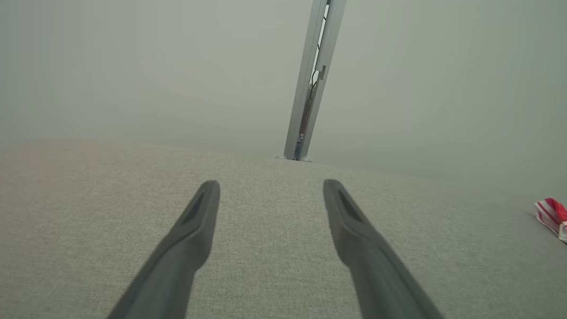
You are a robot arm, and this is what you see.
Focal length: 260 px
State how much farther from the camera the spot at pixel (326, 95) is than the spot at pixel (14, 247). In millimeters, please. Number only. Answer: 486
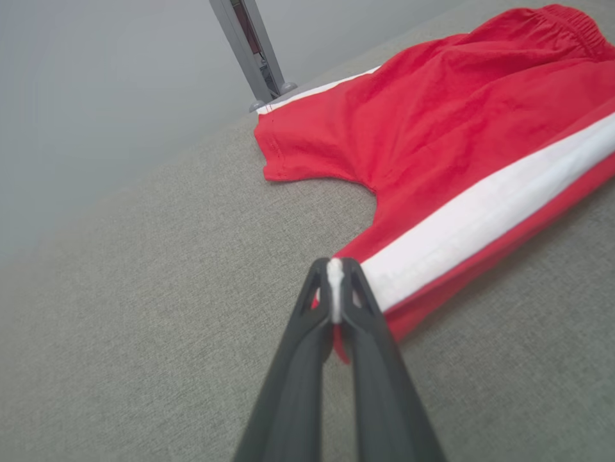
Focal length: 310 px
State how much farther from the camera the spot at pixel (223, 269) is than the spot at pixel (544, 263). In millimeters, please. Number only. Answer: 69
